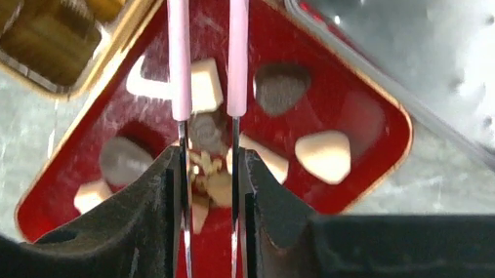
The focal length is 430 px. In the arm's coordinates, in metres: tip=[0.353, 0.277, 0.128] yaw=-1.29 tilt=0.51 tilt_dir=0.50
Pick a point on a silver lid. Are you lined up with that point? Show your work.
Silver lid: at (472, 19)
Going straight down, the gripper lands at: (243, 65)
Offset right in the picture ≈ 0.127 m
Offset up in the picture ≈ 0.030 m
Picture right, in the arm's axes = (cos(yaw), sin(yaw)) = (cos(-1.29), sin(-1.29)) = (0.277, -0.961)
Picture up, in the arm's axes = (-sin(yaw), cos(yaw)) = (0.961, 0.277)
Move = offset right × picture right + offset up × picture up = 0.127 × (0.277, -0.961) + 0.030 × (0.961, 0.277) = (0.064, -0.114) m
New position = tip + move = (0.353, 0.277) + (0.064, -0.114) = (0.417, 0.163) m
Distance to move = √(0.064² + (-0.114)²) = 0.131 m
Lined up (within 0.02 m)? 0.131 ≥ 0.02, so no
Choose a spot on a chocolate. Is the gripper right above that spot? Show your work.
Chocolate: at (321, 155)
Going straight down, the gripper lands at: (243, 65)
Offset right in the picture ≈ 0.049 m
Offset up in the picture ≈ -0.051 m
Picture right, in the arm's axes = (cos(yaw), sin(yaw)) = (cos(-1.29), sin(-1.29)) = (0.277, -0.961)
Picture up, in the arm's axes = (-sin(yaw), cos(yaw)) = (0.961, 0.277)
Move = offset right × picture right + offset up × picture up = 0.049 × (0.277, -0.961) + (-0.051) × (0.961, 0.277) = (-0.035, -0.061) m
New position = tip + move = (0.353, 0.277) + (-0.035, -0.061) = (0.318, 0.216) m
Distance to move = √((-0.035)² + (-0.061)²) = 0.070 m
Lined up (within 0.02 m)? 0.070 ≥ 0.02, so no
